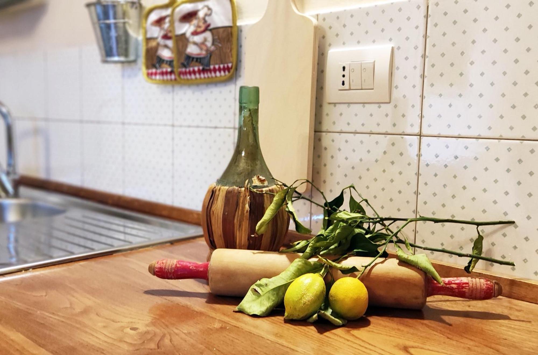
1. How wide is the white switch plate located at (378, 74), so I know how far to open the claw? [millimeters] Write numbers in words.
One hundred nine millimetres
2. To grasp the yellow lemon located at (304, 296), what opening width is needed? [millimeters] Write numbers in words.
Forty-seven millimetres
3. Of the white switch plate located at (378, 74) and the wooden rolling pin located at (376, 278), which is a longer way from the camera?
The white switch plate
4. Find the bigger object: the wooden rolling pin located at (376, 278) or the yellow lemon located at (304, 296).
The wooden rolling pin
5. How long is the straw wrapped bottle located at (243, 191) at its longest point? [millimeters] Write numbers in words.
Two hundred thirty-seven millimetres
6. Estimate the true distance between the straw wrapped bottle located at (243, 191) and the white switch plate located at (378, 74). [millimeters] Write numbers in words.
Two hundred eighty-eight millimetres
